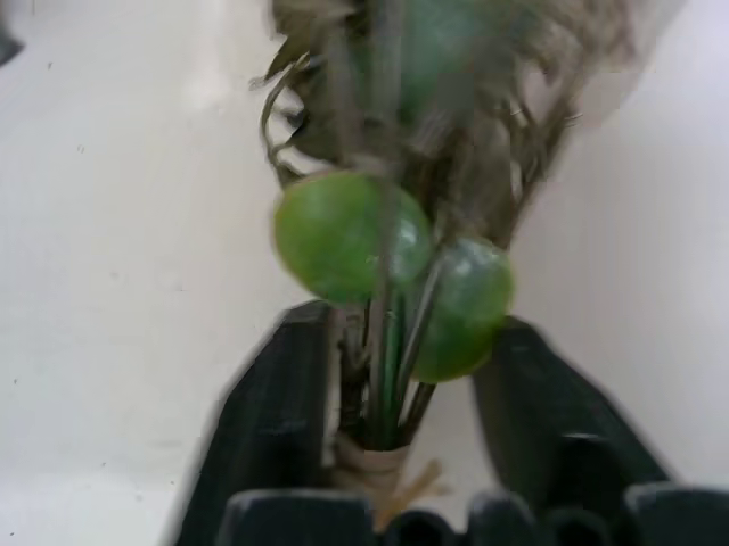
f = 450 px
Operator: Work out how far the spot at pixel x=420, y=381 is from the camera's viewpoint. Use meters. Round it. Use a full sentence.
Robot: Relative to the camera, the spot at pixel x=420, y=381 sits at a depth of 0.09 meters.
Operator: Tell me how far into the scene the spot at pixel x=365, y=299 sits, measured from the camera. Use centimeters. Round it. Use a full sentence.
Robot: The range from the camera to the spot at pixel x=365, y=299 is 8 centimeters.
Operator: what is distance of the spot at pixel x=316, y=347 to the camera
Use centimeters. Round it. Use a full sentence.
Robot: From the lens, the spot at pixel x=316, y=347 is about 8 centimeters away.
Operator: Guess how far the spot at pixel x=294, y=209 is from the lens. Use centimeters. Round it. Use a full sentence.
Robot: The spot at pixel x=294, y=209 sits 8 centimeters from the camera.
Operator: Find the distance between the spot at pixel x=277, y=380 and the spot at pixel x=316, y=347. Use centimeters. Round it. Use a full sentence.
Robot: The actual distance between the spot at pixel x=277, y=380 and the spot at pixel x=316, y=347 is close to 1 centimeter.
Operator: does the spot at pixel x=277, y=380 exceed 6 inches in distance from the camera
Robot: No
